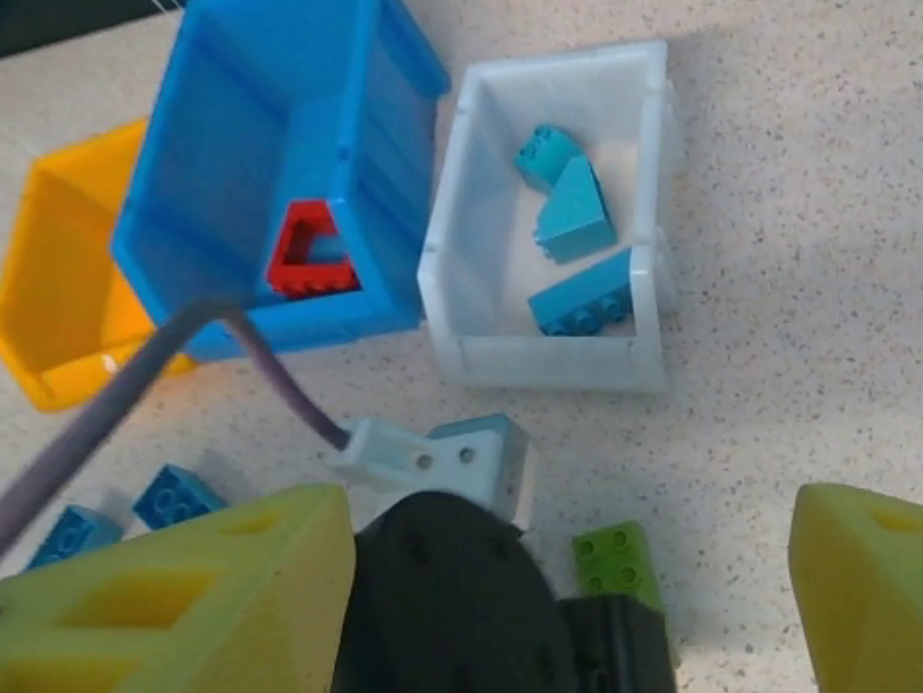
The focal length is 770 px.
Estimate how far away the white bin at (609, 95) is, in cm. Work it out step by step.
Actual size ≈ 18.3 cm
Edge pixels: (545, 386), (556, 56)
Size in the image = √((556 − 545)² + (386 − 56)²) = 330 px
Distance from the camera = focal length × actual size ÷ size in the image = 770 × 18.3 ÷ 330 = 42.7 cm
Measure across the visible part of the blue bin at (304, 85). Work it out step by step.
Actual size ≈ 17.2 cm
Edge pixels: (150, 123), (432, 157)
Size in the image = √((432 − 150)² + (157 − 123)²) = 284 px
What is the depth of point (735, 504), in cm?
36.6
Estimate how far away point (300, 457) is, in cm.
45.4
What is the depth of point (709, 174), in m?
0.461
